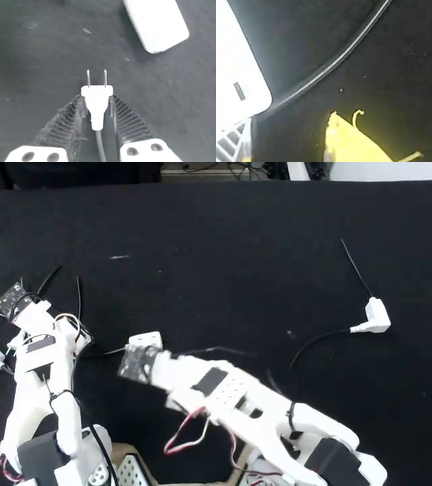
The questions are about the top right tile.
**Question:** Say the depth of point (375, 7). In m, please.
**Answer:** 0.144 meters

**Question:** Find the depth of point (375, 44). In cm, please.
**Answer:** 14.7 centimeters

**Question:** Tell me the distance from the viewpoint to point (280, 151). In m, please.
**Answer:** 0.137 meters

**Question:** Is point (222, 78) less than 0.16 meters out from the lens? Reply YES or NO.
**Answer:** YES

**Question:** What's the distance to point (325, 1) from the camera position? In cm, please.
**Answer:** 13.9 centimeters

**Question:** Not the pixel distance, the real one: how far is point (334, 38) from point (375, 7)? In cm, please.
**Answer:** 2.1 centimeters

